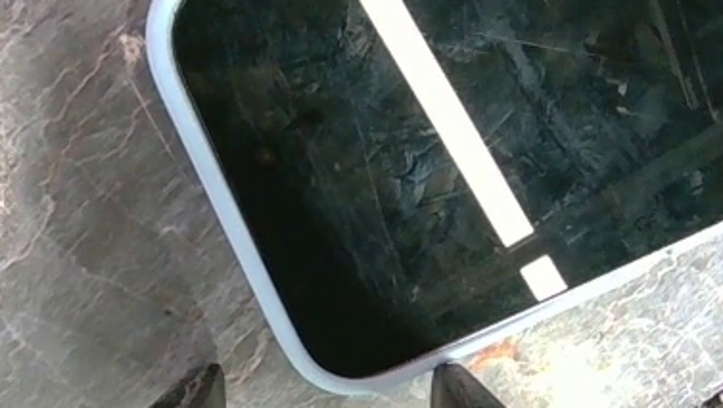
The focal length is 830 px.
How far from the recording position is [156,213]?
0.137 meters

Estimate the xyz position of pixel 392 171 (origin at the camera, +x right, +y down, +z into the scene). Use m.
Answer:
(0.005, -0.005, 0.138)

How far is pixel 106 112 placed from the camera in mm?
131

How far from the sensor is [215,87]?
12.7cm

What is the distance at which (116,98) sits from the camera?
0.429 ft

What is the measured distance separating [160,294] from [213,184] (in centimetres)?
2.4

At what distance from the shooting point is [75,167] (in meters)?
0.132

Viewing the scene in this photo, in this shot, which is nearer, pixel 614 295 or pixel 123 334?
pixel 123 334

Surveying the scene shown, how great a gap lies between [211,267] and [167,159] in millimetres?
20

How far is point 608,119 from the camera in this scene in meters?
0.146

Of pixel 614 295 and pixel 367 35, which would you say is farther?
pixel 614 295

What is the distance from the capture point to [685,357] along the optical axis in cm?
17.4

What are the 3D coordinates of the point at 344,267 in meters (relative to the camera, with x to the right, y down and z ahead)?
(-0.003, 0.011, 0.140)

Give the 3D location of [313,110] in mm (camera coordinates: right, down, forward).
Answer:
(-8, -15, 132)

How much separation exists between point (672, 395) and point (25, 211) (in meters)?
0.135

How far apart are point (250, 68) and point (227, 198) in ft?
0.067

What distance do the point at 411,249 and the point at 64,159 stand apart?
0.193 feet

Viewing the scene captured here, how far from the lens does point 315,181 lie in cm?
13.5

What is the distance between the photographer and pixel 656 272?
0.545ft
